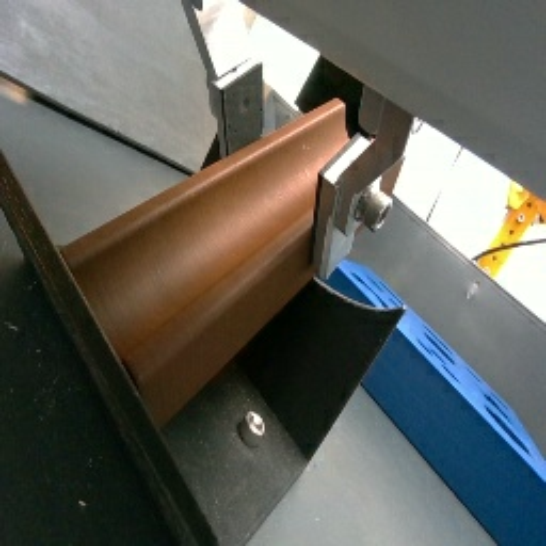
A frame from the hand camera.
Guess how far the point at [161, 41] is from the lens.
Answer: The depth is 39.5 centimetres.
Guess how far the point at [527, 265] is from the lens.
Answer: The depth is 94.8 centimetres.
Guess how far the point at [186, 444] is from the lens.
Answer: The depth is 11.6 centimetres.
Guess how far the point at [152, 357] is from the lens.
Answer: The depth is 9.3 centimetres.
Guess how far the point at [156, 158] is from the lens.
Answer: The depth is 37.6 centimetres.
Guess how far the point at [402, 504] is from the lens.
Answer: The depth is 19.6 centimetres.
